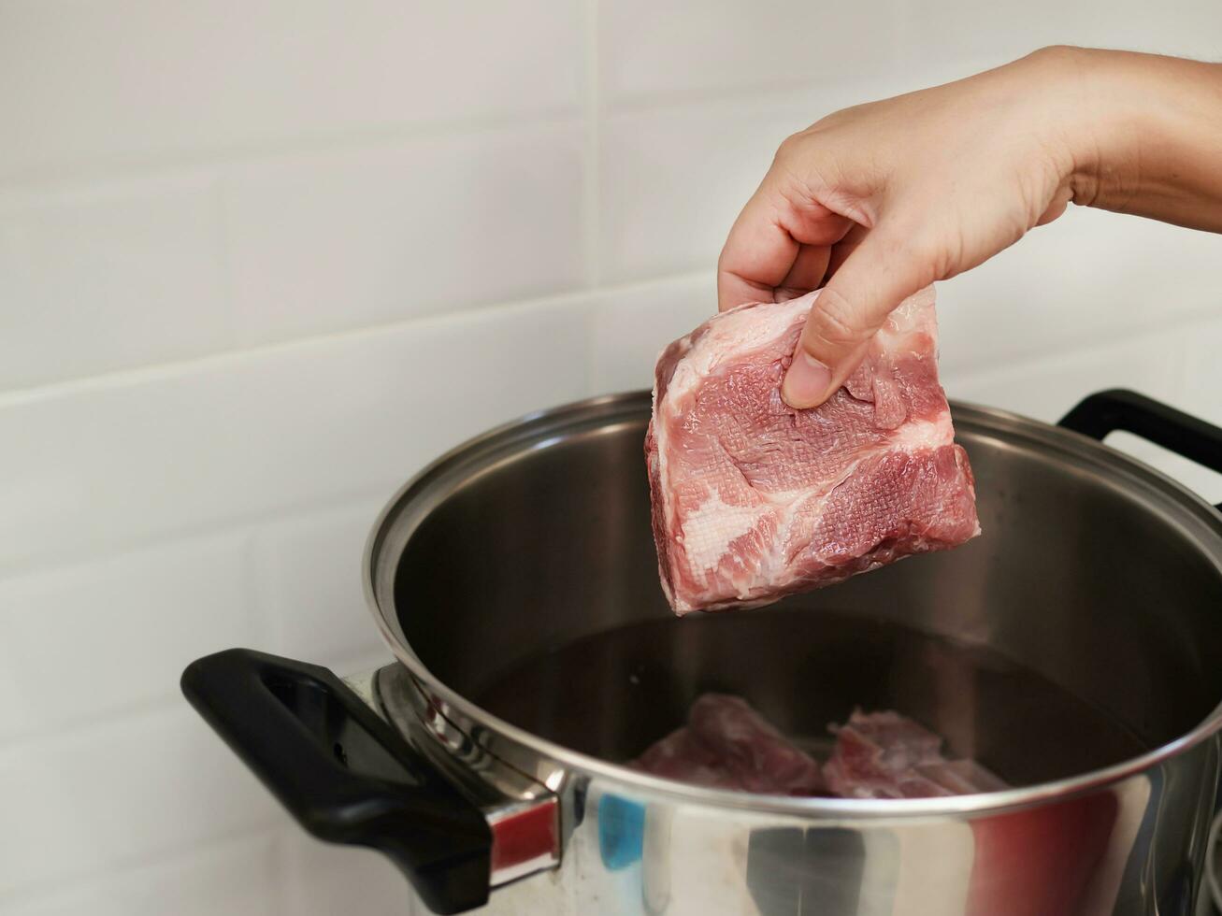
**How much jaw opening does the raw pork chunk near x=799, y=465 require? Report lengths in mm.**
About 100 mm

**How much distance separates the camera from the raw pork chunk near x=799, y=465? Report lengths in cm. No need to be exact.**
About 69 cm

